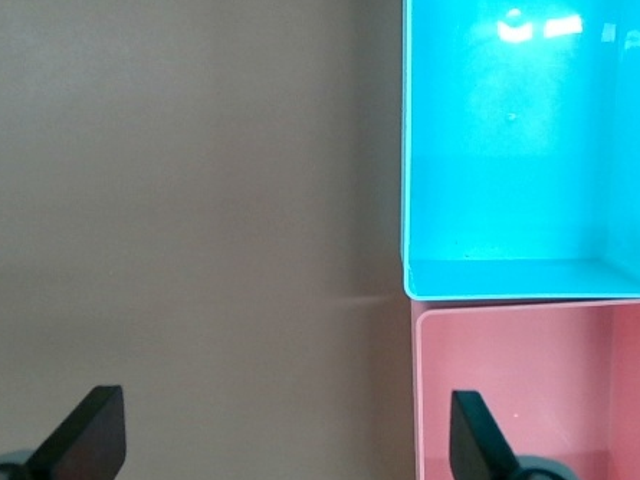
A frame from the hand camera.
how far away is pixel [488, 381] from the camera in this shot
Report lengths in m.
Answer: 0.622 metres
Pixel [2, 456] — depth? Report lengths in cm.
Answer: 65.3 centimetres
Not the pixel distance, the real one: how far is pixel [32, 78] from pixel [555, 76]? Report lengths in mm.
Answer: 537 millimetres
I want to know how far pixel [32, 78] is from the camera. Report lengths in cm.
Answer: 56.3 centimetres
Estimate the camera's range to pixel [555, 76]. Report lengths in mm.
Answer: 552 millimetres
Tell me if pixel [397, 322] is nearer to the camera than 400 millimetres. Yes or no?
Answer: no
